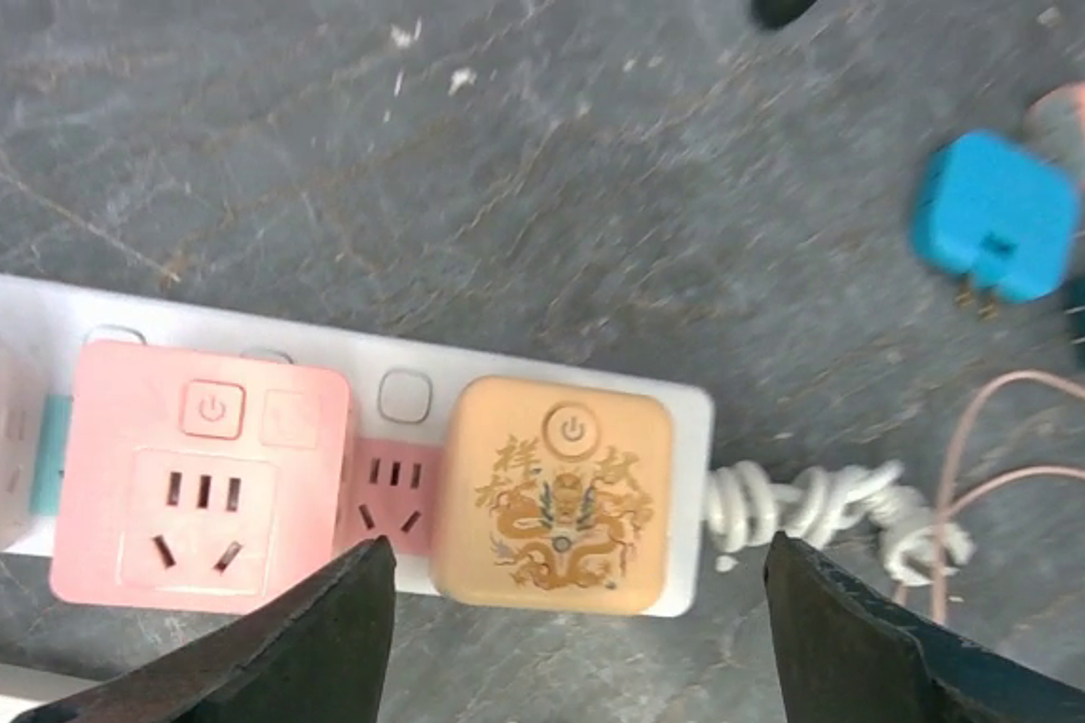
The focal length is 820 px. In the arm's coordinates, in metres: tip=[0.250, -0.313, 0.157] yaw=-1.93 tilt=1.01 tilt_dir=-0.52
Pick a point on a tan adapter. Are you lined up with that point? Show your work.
Tan adapter: pixel (566, 494)
Going straight down, the gripper lands at: (532, 557)
Offset right in the image ≈ 0.009 m
Offset up in the image ≈ 0.015 m
Image right, in the arm's axes = (cos(yaw), sin(yaw)) = (cos(-1.93), sin(-1.93)) = (-0.352, -0.936)
Image up, in the arm's axes = (-sin(yaw), cos(yaw)) = (0.936, -0.352)
Move = offset right × image right + offset up × image up = 0.009 × (-0.352, -0.936) + 0.015 × (0.936, -0.352) = (0.011, -0.014) m
Goal = tip + move = (0.250, -0.313) + (0.011, -0.014) = (0.261, -0.327) m
Distance to move = √(0.011² + (-0.014)²) = 0.018 m
Lined up (within 0.02 m)? 0.018 < 0.02, so yes
